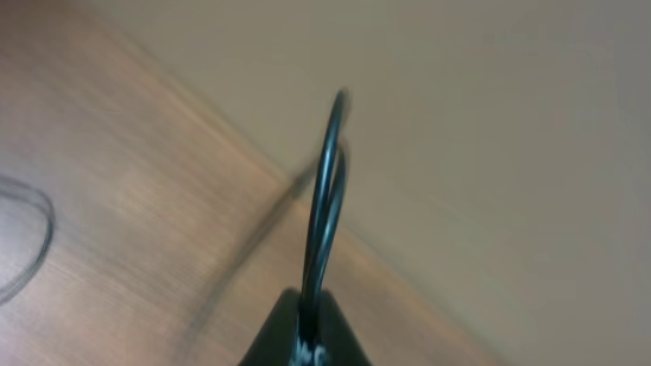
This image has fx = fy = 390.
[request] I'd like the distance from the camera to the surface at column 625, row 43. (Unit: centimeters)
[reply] Around 35.4 centimeters.
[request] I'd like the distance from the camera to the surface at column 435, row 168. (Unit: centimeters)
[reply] Around 49.8 centimeters.
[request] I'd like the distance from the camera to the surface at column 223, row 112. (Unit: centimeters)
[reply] Around 55.3 centimeters.
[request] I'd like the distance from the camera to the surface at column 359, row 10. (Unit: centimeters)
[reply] Around 40.5 centimeters.
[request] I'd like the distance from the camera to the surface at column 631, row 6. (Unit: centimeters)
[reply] Around 33.6 centimeters.
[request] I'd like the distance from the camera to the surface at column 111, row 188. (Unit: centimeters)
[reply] Around 42.8 centimeters.
